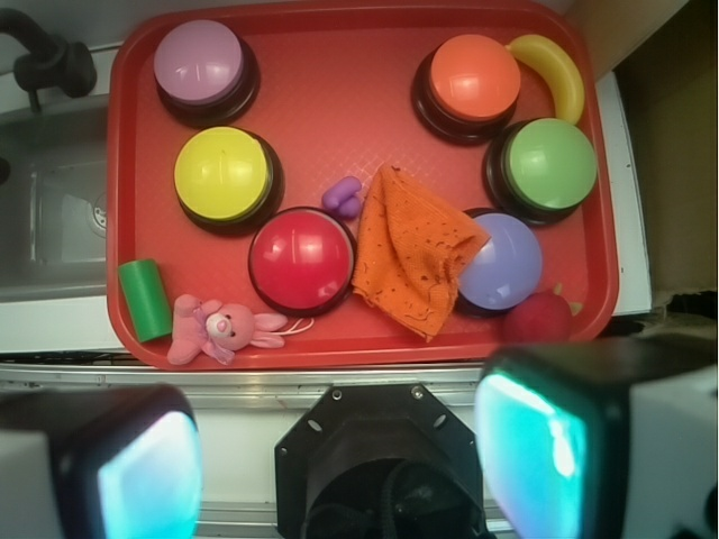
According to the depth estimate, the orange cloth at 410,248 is 25.7 cm from the camera.
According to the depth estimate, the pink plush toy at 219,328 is 26.6 cm from the camera.
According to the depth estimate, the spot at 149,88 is 30.6 cm from the camera.
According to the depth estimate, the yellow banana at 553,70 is 28.2 cm from the camera.
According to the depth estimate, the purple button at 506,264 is 26.1 cm from the camera.
